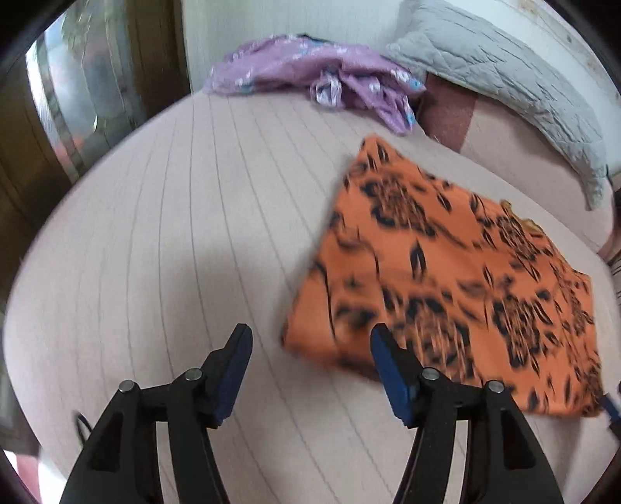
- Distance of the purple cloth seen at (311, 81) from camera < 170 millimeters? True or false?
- false
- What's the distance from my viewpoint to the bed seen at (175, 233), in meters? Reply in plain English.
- Looking through the camera, the bed seen at (175, 233) is about 0.236 meters away.
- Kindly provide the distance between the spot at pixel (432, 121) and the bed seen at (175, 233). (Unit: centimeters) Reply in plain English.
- The vector from the spot at pixel (432, 121) to the bed seen at (175, 233) has a length of 53.9 centimeters.
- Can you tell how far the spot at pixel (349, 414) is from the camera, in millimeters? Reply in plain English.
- Relative to the camera, the spot at pixel (349, 414) sits at a depth of 160 millimeters.
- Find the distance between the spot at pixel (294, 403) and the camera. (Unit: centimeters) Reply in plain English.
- From where the picture was taken, the spot at pixel (294, 403) is about 16.2 centimeters away.
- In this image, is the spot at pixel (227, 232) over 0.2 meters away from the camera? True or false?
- true
